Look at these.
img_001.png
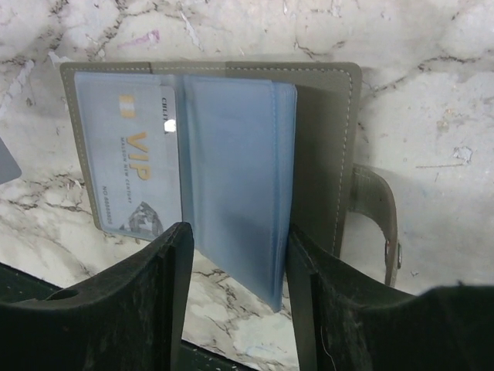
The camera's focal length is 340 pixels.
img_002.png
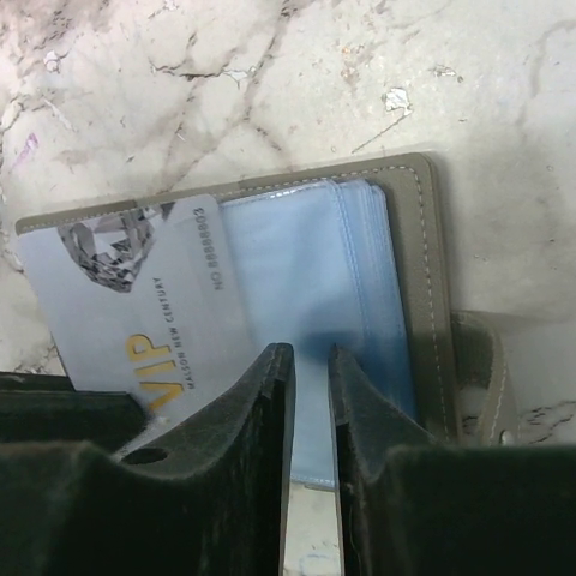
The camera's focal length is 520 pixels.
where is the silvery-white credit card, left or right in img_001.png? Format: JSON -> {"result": "left"}
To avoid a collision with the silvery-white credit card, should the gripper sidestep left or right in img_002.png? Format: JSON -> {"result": "right"}
